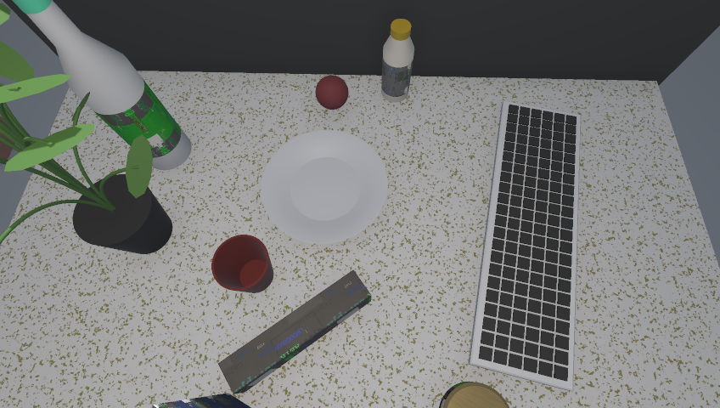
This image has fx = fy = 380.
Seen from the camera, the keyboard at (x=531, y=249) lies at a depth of 555 mm.
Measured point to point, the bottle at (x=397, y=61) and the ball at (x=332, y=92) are 116 mm apart.
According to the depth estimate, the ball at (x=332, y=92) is 631 mm from the camera.
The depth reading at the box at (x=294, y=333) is 482 mm.
